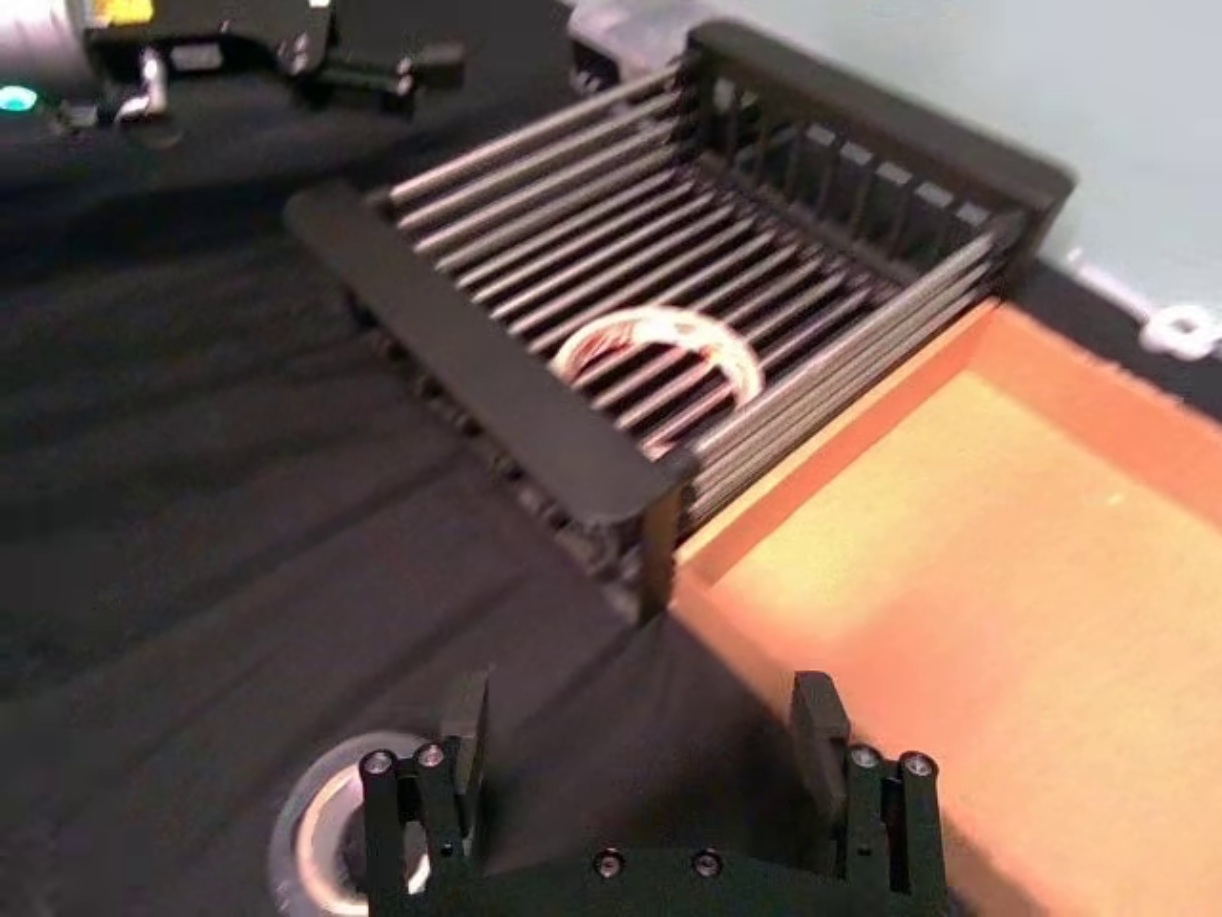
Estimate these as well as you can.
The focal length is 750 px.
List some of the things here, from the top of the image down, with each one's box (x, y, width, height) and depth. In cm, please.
black metal dish rack: [288, 21, 785, 596]; 40.4 cm
orange box: [676, 302, 546, 613]; 30.1 cm
white plastic ring: [552, 306, 214, 101]; 35.9 cm
roll of tape: [267, 732, 163, 185]; 23.3 cm

